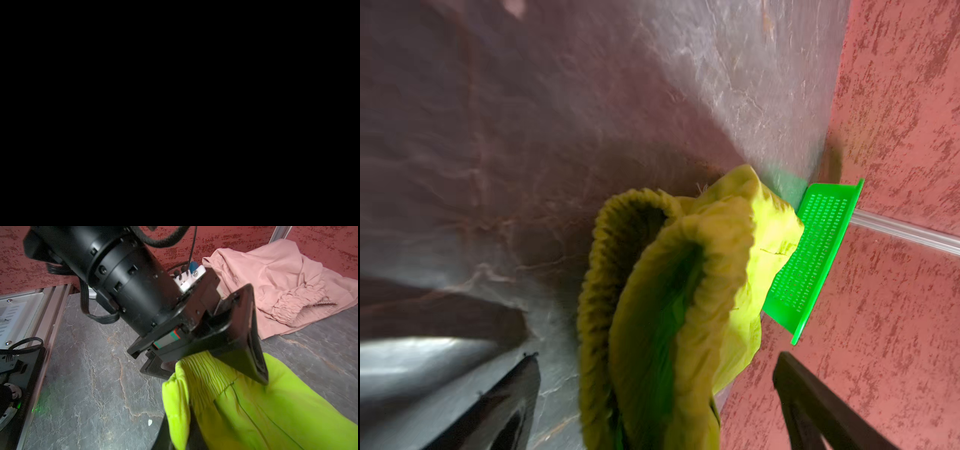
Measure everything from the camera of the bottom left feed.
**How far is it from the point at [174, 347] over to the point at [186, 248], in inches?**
16.4 inches

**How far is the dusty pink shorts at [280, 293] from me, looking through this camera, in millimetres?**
244 millimetres

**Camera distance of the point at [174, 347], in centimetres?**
8.7 centimetres

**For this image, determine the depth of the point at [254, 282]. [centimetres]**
27.0 centimetres

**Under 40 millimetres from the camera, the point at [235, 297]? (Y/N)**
N

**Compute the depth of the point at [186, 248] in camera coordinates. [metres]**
0.405 metres

